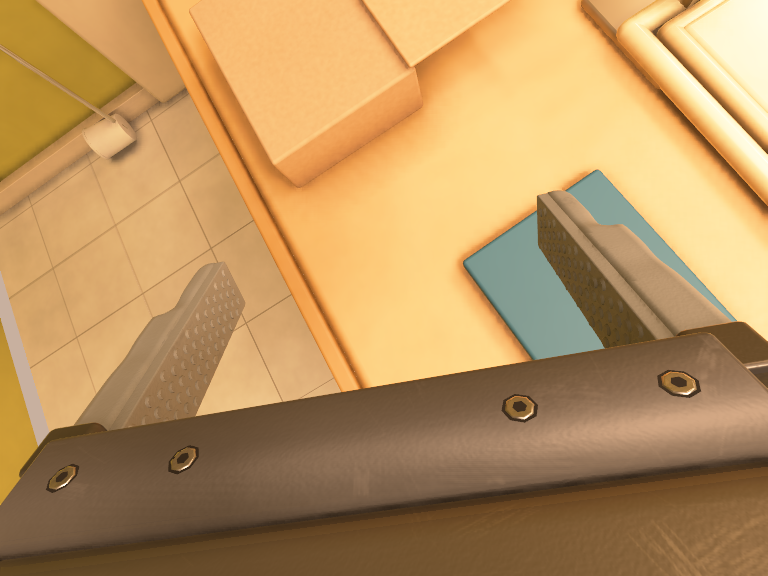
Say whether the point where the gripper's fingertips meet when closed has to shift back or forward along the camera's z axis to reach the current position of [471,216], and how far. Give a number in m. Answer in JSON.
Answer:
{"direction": "forward", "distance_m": 0.181}

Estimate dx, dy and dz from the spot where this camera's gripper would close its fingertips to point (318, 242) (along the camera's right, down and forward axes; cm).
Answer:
(-5.4, -2.6, 20.7)

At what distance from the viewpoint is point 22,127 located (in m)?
1.487

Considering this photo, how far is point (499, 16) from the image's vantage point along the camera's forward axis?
0.357 metres

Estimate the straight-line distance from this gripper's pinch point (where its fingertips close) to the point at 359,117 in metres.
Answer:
0.212

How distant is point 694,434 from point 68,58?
6.102 ft

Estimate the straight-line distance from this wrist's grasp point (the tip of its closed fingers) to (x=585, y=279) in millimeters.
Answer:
70

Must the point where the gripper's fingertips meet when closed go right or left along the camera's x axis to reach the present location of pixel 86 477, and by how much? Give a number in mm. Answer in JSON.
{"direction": "left", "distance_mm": 45}

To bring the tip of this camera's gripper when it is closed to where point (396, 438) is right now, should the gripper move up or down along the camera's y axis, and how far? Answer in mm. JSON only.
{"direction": "down", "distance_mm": 34}

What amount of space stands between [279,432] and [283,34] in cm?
36.5

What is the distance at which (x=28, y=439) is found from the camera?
4.771 feet

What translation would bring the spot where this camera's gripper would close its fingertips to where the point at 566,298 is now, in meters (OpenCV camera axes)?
(0.130, 0.020, 0.144)

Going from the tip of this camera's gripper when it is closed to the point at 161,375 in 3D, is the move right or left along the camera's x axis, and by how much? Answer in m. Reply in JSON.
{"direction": "left", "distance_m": 0.055}

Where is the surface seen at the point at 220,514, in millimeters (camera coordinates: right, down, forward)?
(-21, 30, 55)

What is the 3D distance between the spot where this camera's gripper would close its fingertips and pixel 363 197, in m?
0.215

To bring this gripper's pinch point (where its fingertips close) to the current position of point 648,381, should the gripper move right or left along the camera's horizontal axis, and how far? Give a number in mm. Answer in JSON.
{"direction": "right", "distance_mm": 37}

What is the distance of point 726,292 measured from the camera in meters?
0.286

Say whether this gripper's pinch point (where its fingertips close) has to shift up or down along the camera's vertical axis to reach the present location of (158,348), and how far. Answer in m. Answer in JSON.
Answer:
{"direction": "down", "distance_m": 0.029}

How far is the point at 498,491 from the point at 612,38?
389 mm

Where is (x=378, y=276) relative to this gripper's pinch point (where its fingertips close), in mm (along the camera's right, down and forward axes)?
(-3, 3, 190)
